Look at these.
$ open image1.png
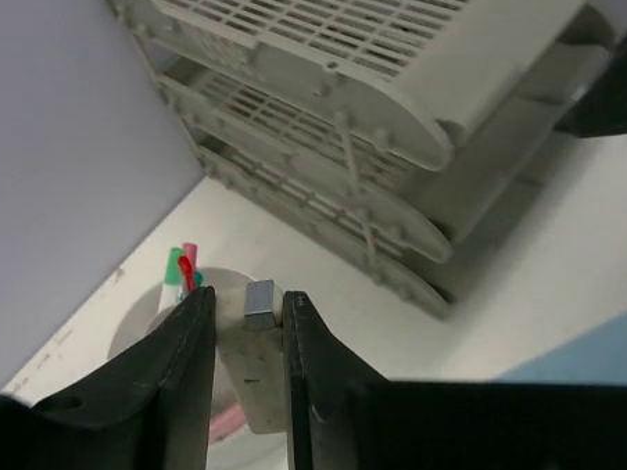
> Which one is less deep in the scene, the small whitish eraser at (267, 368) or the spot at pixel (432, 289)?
The small whitish eraser at (267, 368)
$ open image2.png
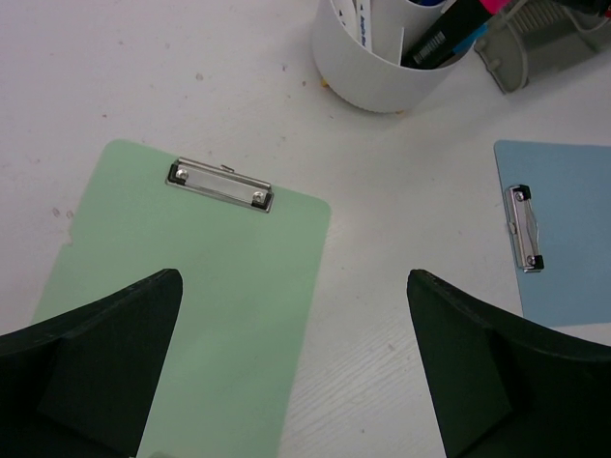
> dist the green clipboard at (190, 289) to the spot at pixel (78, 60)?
Approx. 24.6 cm
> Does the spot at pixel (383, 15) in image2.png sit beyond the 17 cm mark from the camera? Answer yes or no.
Yes
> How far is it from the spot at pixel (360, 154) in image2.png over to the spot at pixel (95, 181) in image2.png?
Approx. 25.6 cm
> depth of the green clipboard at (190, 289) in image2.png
Approx. 33.0 cm
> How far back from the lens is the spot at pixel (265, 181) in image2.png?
Approx. 37.1 cm
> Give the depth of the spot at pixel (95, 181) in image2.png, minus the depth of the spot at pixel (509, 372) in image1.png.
-10.5 cm
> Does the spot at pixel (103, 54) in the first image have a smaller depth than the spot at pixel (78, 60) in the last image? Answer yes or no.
No
